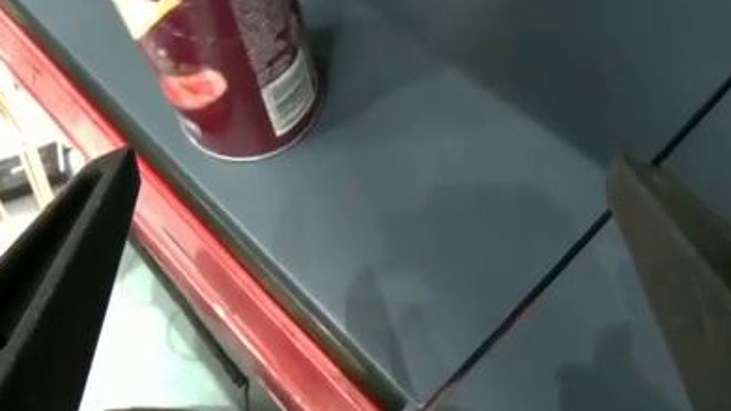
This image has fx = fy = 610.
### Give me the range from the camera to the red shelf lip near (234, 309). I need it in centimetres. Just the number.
27.3

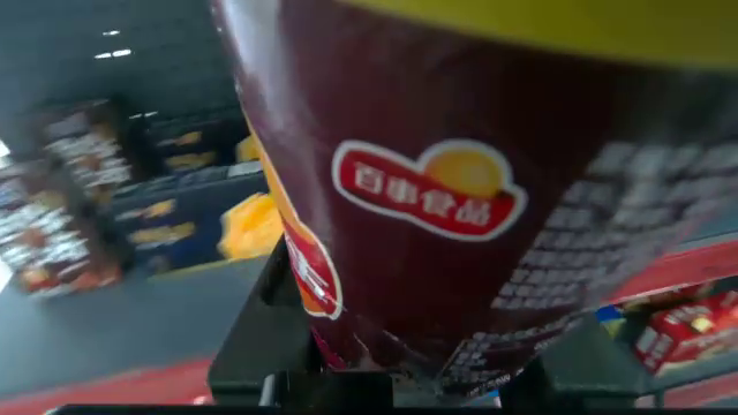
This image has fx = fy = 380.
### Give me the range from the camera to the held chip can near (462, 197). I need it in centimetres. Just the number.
3.8

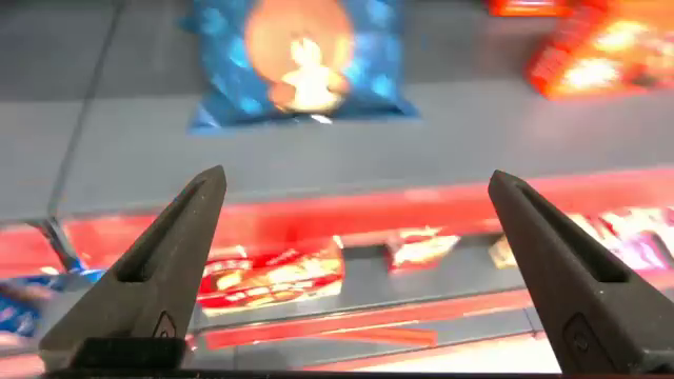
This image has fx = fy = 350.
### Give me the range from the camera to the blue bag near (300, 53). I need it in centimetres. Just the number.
29.2

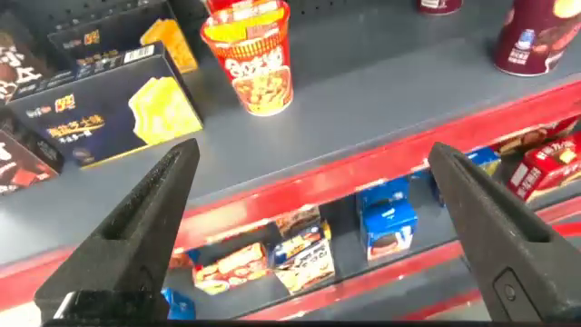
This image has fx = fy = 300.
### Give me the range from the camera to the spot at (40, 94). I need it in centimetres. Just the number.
28.2

